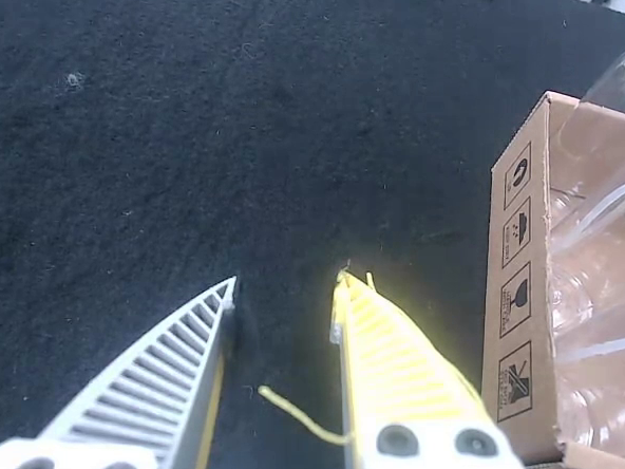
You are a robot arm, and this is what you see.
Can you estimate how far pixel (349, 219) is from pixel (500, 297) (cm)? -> About 6.6cm.
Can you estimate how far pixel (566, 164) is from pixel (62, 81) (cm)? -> About 23.8cm.
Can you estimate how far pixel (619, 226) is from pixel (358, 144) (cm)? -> About 12.0cm.
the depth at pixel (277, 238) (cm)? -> About 19.2cm.
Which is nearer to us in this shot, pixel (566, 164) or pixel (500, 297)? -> Pixel (500, 297).
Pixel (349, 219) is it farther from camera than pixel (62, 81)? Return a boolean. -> False
